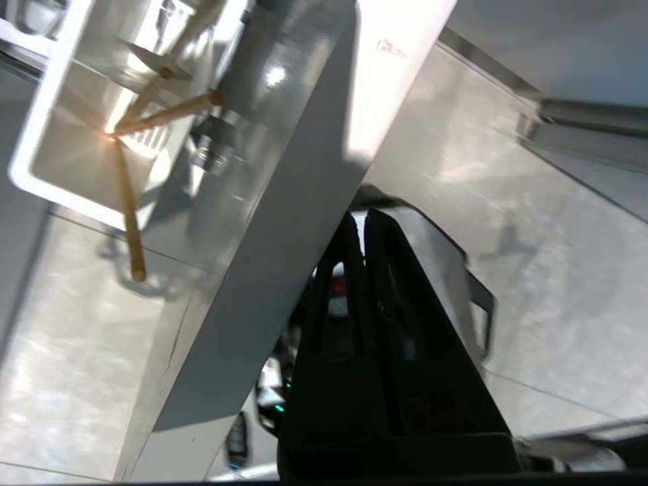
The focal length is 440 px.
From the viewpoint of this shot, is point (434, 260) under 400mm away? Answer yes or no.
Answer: No
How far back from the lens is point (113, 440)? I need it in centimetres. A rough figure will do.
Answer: ~98cm
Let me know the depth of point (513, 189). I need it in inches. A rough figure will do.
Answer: ~38in
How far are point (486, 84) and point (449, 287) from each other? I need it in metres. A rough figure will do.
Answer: ~0.45m
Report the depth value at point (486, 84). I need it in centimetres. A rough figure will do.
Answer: ~89cm
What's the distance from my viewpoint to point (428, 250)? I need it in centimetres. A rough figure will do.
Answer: ~71cm
